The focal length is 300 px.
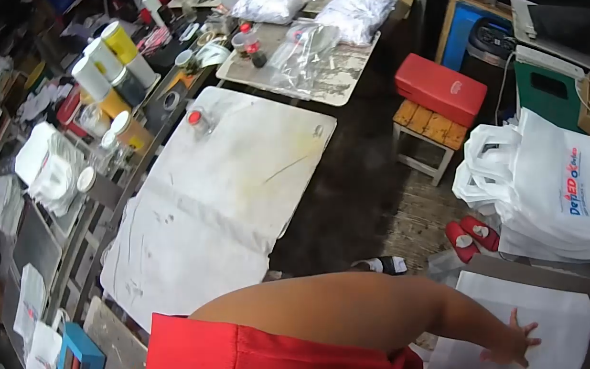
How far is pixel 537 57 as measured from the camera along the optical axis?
30.65 inches

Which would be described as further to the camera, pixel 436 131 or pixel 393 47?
pixel 393 47

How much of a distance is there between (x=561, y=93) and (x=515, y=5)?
0.568 metres

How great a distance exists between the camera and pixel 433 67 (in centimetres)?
112.4

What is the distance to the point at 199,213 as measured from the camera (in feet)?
2.817

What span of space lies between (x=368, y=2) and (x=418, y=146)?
90.4 cm

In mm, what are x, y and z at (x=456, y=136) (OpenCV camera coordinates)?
(664, -188, 1081)

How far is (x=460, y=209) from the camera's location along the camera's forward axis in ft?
4.687

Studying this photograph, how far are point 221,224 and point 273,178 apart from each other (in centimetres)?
20.1

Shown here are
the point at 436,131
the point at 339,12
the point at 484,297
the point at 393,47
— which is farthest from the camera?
the point at 393,47

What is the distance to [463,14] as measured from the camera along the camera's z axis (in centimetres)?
126.8

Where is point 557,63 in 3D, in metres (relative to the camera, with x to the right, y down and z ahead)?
(1.026, -0.450, 0.740)

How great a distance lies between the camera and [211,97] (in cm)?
104.0

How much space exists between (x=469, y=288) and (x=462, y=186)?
27.5 centimetres

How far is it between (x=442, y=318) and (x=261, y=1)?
1.222 metres

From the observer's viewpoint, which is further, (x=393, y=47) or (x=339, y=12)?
(x=393, y=47)

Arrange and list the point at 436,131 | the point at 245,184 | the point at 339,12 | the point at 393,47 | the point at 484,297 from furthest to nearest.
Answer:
the point at 393,47 > the point at 436,131 > the point at 339,12 > the point at 245,184 > the point at 484,297

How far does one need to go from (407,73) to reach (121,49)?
1223 mm

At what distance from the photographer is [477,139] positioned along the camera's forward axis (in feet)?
2.050

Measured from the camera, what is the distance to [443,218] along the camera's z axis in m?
1.419

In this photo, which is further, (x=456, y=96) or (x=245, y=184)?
(x=456, y=96)

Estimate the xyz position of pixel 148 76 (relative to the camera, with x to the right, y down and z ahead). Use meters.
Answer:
(-0.657, -0.449, 1.119)

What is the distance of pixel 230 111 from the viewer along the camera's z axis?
983mm
